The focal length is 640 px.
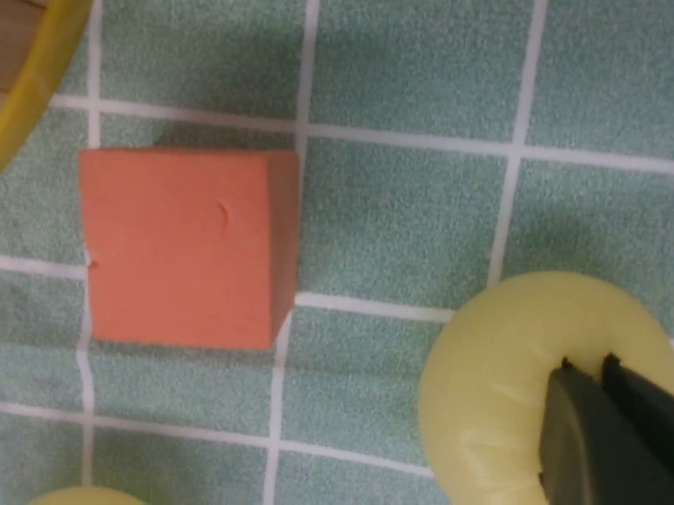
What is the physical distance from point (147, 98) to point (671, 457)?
125mm

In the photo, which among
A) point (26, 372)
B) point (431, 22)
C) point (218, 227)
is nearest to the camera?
point (218, 227)

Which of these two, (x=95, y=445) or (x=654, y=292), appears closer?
(x=654, y=292)

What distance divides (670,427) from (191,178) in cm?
8.6

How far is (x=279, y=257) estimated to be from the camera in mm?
126

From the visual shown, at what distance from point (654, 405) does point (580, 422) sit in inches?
0.45

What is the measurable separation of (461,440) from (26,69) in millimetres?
117

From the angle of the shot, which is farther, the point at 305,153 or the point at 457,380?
the point at 305,153

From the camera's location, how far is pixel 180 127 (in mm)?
148

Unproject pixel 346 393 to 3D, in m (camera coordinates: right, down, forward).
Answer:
(0.002, 0.035, 0.156)

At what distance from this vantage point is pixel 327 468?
16.1 centimetres

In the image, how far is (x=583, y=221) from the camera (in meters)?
0.143

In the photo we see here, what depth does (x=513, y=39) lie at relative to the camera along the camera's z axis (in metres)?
0.137

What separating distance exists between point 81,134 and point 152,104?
0.061ft

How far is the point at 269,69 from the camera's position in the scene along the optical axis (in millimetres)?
143

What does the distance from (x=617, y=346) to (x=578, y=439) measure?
3.3 centimetres

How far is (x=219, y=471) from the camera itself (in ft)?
0.537

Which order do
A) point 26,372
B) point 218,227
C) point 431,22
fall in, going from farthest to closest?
1. point 26,372
2. point 431,22
3. point 218,227

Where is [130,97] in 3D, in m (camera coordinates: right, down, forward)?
(-0.047, -0.036, 0.148)

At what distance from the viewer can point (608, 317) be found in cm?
11.9

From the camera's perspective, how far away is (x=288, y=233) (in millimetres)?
136

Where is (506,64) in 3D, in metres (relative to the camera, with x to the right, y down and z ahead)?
(0.037, -0.041, 0.138)

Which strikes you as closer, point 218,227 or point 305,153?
point 218,227
